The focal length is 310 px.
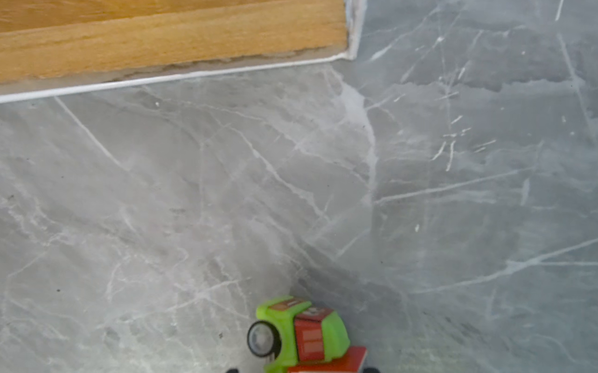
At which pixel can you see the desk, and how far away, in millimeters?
(543, 225), 133 millimeters

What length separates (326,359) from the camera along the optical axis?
0.317 feet

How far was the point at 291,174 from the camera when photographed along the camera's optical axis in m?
0.14

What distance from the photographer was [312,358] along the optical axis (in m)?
0.10

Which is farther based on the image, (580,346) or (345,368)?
(580,346)

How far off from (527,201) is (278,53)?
12.2 cm

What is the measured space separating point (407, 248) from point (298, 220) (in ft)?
0.16

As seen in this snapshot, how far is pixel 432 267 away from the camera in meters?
0.13

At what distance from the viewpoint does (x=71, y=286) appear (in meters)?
0.14

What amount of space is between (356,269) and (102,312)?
0.361 feet

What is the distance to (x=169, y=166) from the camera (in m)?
0.14

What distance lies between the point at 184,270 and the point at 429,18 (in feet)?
0.51

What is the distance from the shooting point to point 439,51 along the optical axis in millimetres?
147

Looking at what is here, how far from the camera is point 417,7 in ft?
0.50

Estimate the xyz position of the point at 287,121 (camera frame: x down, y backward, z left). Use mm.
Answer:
(-27, -144, 5)

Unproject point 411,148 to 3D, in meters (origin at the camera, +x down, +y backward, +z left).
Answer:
(-0.015, -0.140, -0.050)

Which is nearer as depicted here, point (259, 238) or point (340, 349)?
point (340, 349)
